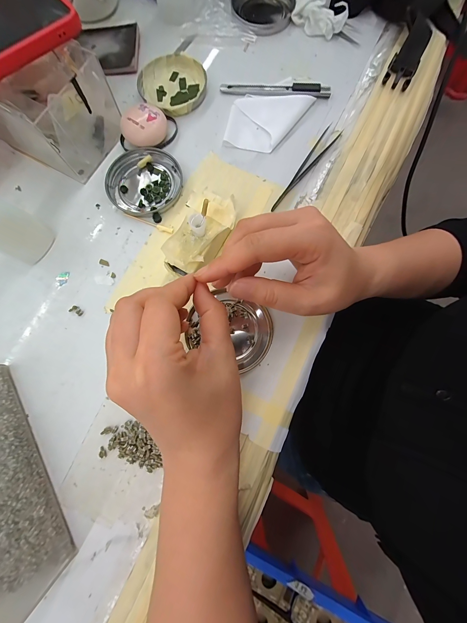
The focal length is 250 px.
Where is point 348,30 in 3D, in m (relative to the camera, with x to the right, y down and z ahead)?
(0.141, -0.343, 0.305)

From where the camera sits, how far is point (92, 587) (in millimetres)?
200

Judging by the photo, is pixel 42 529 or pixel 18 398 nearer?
pixel 42 529

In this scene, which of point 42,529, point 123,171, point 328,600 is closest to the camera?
point 42,529

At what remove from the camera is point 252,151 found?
0.913 feet

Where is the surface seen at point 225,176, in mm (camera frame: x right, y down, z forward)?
(-9, -148, 273)

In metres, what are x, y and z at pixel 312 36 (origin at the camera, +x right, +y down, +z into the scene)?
(0.099, -0.341, 0.311)

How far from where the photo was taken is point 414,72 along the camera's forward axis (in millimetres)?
280

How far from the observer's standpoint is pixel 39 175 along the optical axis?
276 millimetres

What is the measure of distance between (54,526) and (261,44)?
21.30 inches

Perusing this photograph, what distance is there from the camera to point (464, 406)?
0.172 metres

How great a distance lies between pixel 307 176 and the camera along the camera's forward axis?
273mm

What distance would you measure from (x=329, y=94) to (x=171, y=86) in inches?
7.36

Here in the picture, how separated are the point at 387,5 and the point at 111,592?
2.195 feet

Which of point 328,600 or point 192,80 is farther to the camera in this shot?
point 328,600

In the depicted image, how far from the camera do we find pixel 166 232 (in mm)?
259

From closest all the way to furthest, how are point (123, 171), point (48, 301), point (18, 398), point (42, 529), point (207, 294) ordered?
point (207, 294), point (42, 529), point (18, 398), point (48, 301), point (123, 171)

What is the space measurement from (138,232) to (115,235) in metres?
0.024

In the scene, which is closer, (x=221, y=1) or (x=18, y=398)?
(x=18, y=398)

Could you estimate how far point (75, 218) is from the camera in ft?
0.871

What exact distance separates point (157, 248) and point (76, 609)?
12.09 inches

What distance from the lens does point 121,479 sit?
8.44 inches

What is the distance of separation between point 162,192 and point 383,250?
0.230 metres
